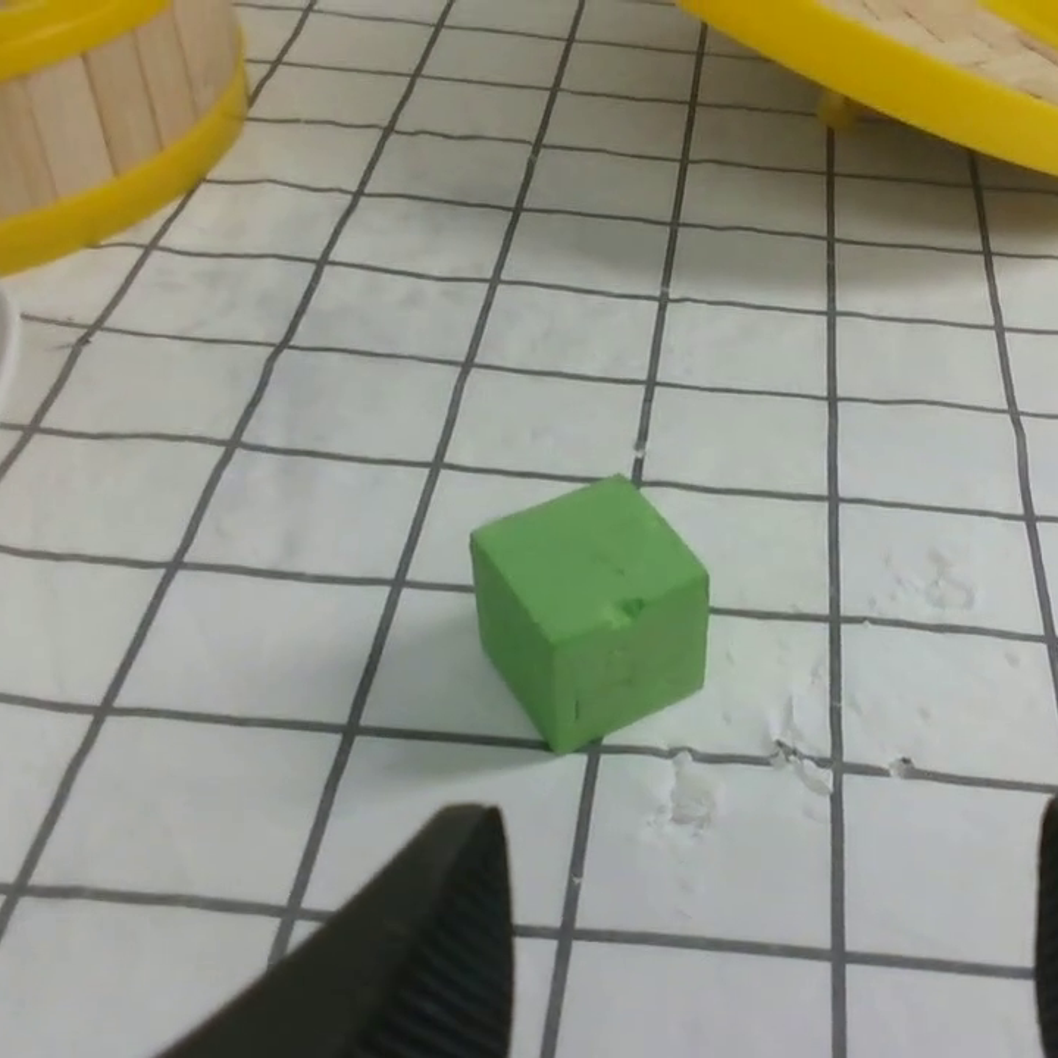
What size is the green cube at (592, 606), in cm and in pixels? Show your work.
Real size ~ 4.7 cm
Opposite edges: (544, 502), (644, 717)
Size in the image = sqrt((644 - 544)**2 + (717 - 502)**2) = 237 px
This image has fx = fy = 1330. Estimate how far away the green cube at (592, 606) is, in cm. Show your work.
Distance from the camera = focal length * real size / size in the image = 1330 * 4.7 / 237 = 26.4 cm
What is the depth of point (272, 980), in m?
0.09
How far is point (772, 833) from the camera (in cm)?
25.0
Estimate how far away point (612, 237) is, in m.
0.40
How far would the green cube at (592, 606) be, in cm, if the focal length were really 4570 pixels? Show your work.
Distance from the camera = focal length * real size / size in the image = 4570 * 4.7 / 237 = 90.6 cm
